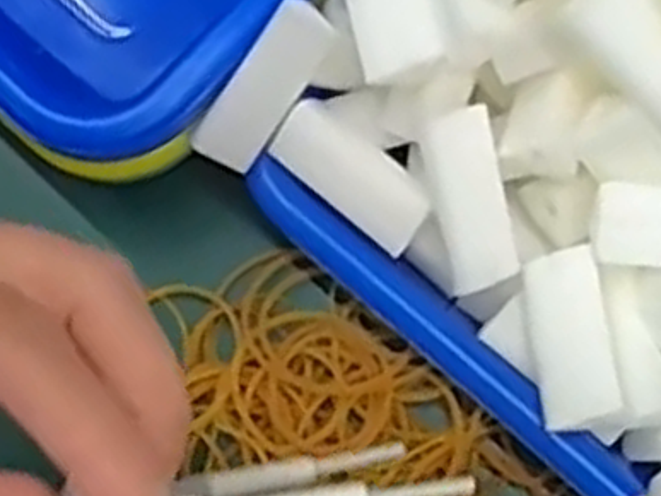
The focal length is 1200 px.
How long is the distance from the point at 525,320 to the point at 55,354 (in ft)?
0.479

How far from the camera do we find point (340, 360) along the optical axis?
33.2 cm

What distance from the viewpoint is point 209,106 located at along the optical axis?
1.023ft

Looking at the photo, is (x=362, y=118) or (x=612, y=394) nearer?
(x=612, y=394)

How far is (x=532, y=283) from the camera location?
31.0cm

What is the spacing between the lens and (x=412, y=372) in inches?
12.89

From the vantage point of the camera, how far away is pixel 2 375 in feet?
0.659

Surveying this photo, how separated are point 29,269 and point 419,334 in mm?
127

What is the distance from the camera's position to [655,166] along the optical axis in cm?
30.1

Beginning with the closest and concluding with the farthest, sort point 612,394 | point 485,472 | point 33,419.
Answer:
point 33,419 < point 612,394 < point 485,472

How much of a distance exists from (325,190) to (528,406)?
0.078 metres

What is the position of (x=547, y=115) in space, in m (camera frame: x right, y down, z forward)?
(0.054, -0.033, 0.299)

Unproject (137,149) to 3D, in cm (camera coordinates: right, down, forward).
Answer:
(-5.0, -2.5, 31.5)

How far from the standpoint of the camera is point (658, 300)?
0.301m

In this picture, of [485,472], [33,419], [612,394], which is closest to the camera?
[33,419]

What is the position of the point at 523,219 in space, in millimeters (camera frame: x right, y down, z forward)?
(51, -7, 316)

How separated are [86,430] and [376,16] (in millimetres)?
140

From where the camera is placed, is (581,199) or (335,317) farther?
(335,317)

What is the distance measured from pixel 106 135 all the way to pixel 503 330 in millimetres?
115

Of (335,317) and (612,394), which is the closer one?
(612,394)

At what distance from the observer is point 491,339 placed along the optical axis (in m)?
0.316

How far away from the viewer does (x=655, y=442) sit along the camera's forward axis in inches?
12.26

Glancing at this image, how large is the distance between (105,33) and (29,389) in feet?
0.521
